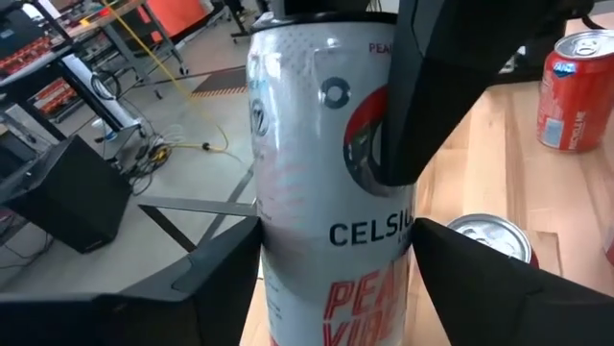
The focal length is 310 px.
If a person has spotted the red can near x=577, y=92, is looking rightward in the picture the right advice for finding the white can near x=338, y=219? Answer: no
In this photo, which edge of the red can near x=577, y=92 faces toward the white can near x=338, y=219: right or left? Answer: left
